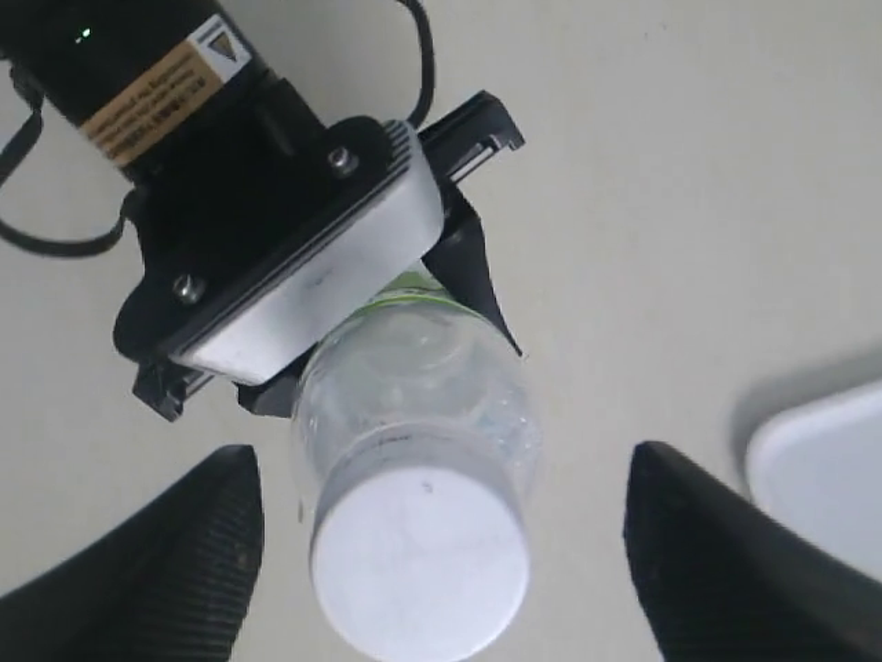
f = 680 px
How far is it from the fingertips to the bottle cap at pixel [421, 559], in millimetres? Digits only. 11
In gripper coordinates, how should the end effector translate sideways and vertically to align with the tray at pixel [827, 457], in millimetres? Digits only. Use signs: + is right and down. (209, 131)
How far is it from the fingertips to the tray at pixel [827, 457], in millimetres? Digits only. 326
